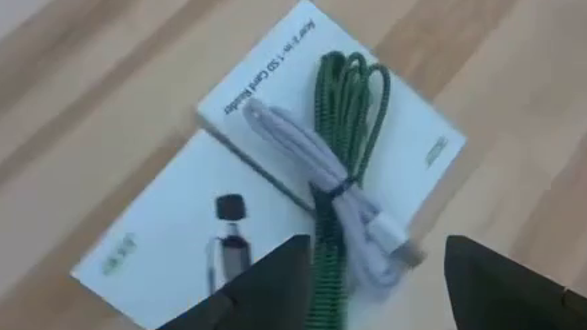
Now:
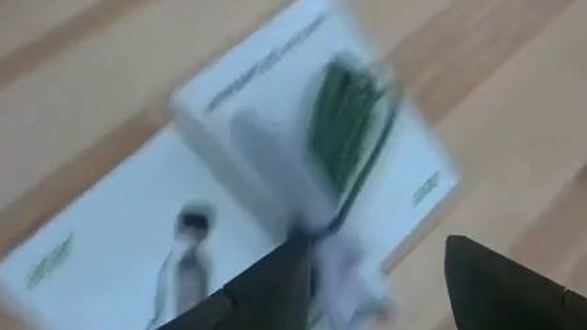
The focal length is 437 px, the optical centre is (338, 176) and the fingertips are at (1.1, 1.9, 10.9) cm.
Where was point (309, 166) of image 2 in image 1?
[318, 143]
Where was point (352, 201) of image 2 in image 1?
[365, 165]
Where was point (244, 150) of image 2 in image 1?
[260, 140]
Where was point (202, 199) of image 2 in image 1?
[233, 185]
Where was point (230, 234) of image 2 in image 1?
[265, 210]
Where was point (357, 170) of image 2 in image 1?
[364, 141]
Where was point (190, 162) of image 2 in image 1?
[218, 156]
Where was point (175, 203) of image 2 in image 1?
[212, 192]
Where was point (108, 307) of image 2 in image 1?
[168, 289]
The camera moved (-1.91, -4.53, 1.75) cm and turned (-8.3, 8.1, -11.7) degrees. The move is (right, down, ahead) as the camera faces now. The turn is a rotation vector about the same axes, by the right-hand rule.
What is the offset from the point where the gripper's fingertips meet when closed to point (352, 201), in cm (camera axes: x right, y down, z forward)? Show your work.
Same point in image 1: (365, 165)
Lens distortion: small
Corrected for the turn = (365, 165) rotated by (8.3, -8.1, 11.7) degrees = (312, 101)
Disparity in y = 101 − 201 = -100 px
Pixels from centre = 101 − 176 = -75 px
Depth = (focal length × move down − pixels from centre × move ahead) / disparity = (437 × (-4.53) − (-75) × 1.75) / (-100) = (-1979.61 − (-131.25)) / (-100) = -1848.36 / (-100) = 18.5 cm
Right of the camera = (x − centre x) × depth / focal length = (352 − 338) × 18.5 / 437 = 0.6 cm
Down from the camera = (y − centre y) × depth / focal length = (201 − 176) × 18.5 / 437 = 1.1 cm
From the fingertips = (right, down, depth) − fingertips = (0.6, 1.1, 18.5) − (1.1, 1.9, 10.9) = (-0.5, -0.8, 7.6) cm
Between the fingers? no
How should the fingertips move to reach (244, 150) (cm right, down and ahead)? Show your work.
Same point in image 1: (260, 140)
Lens distortion: small
Corrected for the turn = (260, 140) rotated by (8.3, -8.1, 11.7) degrees = (208, 50)
Disparity in y = 50 − 150 = -100 px
Pixels from centre = 50 − 176 = -126 px
Depth = (focal length × move down − pixels from centre × move ahead) / disparity = (437 × (-4.53) − (-126) × 1.75) / (-100) = (-1979.61 − (-220.5)) / (-100) = -1759.11 / (-100) = 17.6 cm
Right of the camera = (x − centre x) × depth / focal length = (244 − 338) × 17.6 / 437 = -3.8 cm
Down from the camera = (y − centre y) × depth / focal length = (150 − 176) × 17.6 / 437 = -1.0 cm
From the fingertips = (right, down, depth) − fingertips = (-3.8, -1.0, 17.6) − (1.1, 1.9, 10.9) = (-4.9, -2.9, 6.7) cm
Between the fingers? no
